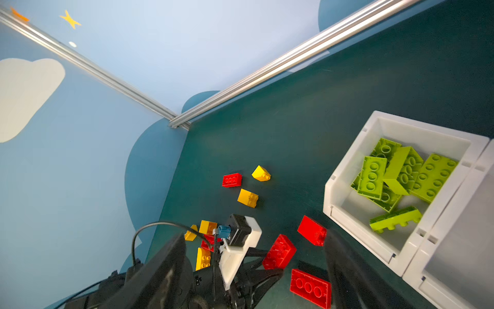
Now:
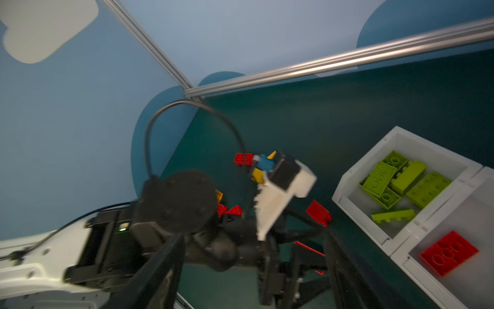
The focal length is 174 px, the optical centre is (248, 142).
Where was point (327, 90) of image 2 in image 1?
[302, 85]
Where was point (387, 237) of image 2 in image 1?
[393, 253]
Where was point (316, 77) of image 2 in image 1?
[290, 73]
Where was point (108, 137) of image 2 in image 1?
[99, 190]
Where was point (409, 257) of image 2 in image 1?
[424, 278]
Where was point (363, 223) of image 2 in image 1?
[361, 237]
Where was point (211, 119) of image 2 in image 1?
[199, 143]
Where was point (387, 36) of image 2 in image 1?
[349, 10]
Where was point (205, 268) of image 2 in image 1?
on the gripper
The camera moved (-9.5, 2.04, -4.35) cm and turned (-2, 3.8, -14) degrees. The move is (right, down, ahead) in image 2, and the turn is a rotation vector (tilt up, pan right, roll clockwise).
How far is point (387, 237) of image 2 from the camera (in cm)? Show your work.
In image 1: (393, 253)
Lens distortion: small, but non-square pixels can throw off triangulation
Estimated depth ≈ 28.7 cm
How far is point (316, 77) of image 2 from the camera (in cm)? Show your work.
In image 1: (290, 73)
Lens distortion: small, but non-square pixels can throw off triangulation
Estimated depth ≈ 62.8 cm
